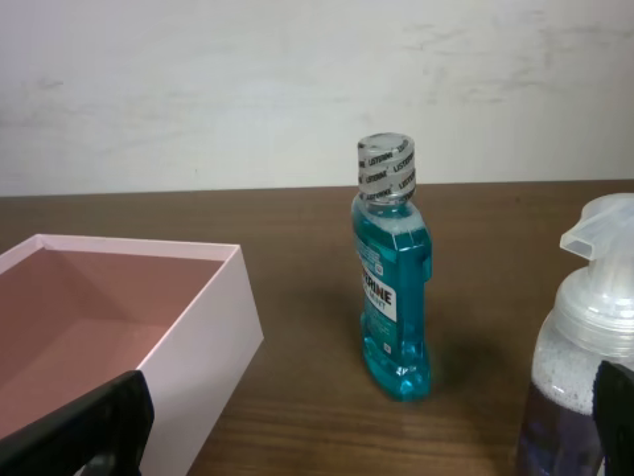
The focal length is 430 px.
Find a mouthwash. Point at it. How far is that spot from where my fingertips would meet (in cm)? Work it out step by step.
Where the fingertips would meet: pixel (354, 394), depth: about 9.5 cm
Mouthwash: pixel (391, 286), depth: about 25.2 cm
Forward = object depth - fingertip depth = 25.2 - 9.5 = 15.7 cm
Right of the fingertips: about 2.1 cm
Down from the fingertips: about -0.6 cm
Straight-line distance = sqrt(forward^2 + right^2 + down^2) = sqrt(15.7^2 + 2.1^2 + (-0.6)^2) = 15.9 cm
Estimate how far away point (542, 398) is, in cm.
18.8
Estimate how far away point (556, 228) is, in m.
0.485
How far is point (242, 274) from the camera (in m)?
0.318
